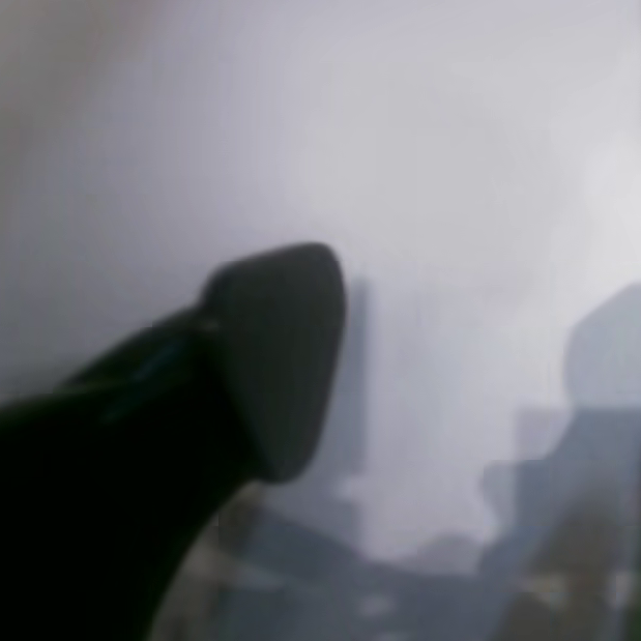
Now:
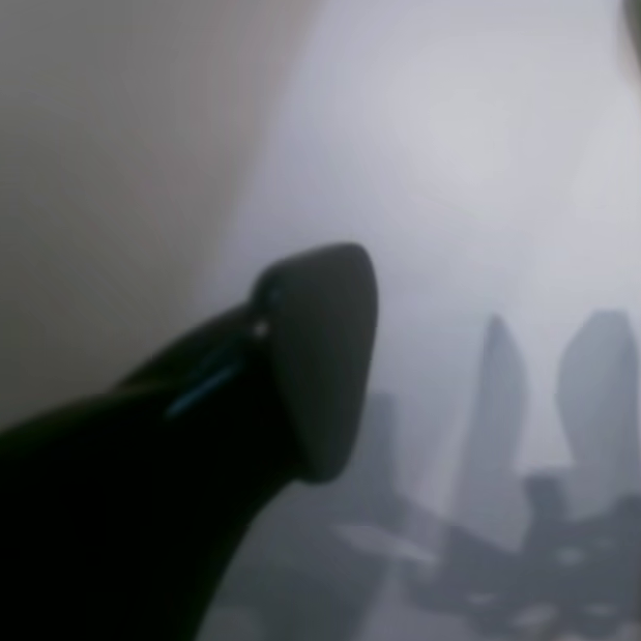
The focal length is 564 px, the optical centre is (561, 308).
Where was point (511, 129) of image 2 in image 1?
[372, 281]
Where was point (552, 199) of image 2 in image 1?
[416, 374]
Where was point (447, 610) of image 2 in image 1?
out of view
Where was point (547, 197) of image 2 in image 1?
[410, 371]
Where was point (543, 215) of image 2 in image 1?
[402, 393]
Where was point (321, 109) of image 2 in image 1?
[110, 216]
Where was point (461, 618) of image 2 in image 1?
out of view
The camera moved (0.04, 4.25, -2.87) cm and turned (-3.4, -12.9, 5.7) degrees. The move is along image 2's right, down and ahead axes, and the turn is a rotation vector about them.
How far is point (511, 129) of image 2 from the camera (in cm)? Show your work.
Same point in image 1: (372, 281)
Lens distortion: small
Corrected for the turn = (372, 281) rotated by (3.4, 12.9, -5.7) degrees = (502, 261)
Disparity in y = 261 - 129 = 132 px
Pixels from centre = 261 - 308 = -47 px
Depth = (focal length * move down - pixels from centre * move ahead) / disparity = (564 * 4.25 - (-47) * (-2.87)) / 132 = (2397 - 134.89) / 132 = 2262.11 / 132 = 17.1 cm
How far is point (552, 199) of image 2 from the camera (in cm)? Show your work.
Same point in image 1: (416, 374)
Lens distortion: small
Corrected for the turn = (416, 374) rotated by (3.4, 12.9, -5.7) degrees = (552, 346)
Disparity in y = 346 - 199 = 147 px
Pixels from centre = 346 - 308 = 38 px
Depth = (focal length * move down - pixels from centre * move ahead) / disparity = (564 * 4.25 - 38 * (-2.87)) / 147 = (2397 - (-109.06)) / 147 = 2506.06 / 147 = 17.0 cm
